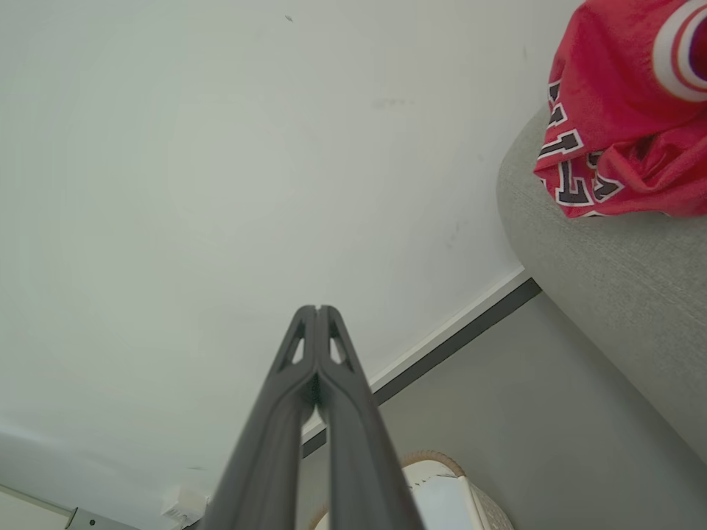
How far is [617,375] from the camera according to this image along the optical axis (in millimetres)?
508

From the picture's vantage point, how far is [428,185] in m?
0.571

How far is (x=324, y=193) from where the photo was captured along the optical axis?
557 millimetres

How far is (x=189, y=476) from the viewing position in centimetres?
86.0

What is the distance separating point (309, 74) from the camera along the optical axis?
0.482m

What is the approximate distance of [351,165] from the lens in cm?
54.3

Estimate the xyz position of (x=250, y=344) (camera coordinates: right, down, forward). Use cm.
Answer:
(-20.6, 15.6, 67.6)

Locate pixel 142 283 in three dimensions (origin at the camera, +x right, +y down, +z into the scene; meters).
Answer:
(-0.372, 0.031, 0.592)

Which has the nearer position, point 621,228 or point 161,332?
point 621,228

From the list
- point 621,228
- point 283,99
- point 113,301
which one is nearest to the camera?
point 621,228

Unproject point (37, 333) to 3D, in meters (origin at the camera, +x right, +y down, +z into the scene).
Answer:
(-0.613, 0.131, 0.616)

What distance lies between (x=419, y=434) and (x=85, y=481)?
904 mm

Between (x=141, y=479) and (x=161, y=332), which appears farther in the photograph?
(x=141, y=479)

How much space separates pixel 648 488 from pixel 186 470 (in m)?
0.937

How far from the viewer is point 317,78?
0.485 metres

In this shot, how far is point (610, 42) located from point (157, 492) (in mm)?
1222

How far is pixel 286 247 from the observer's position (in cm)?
59.2

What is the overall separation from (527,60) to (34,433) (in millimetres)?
1229

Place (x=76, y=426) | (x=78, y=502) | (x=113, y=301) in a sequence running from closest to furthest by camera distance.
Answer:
(x=113, y=301) → (x=76, y=426) → (x=78, y=502)

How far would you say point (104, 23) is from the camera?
1.392ft

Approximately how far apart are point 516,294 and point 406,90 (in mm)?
408

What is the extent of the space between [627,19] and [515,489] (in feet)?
1.815

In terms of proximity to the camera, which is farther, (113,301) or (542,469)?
(113,301)
